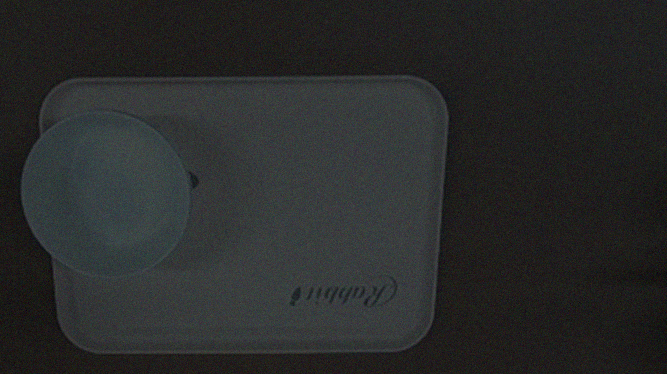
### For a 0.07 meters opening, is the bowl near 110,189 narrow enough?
no

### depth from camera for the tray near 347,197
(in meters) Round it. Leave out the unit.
0.56

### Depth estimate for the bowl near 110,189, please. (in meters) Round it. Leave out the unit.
0.54

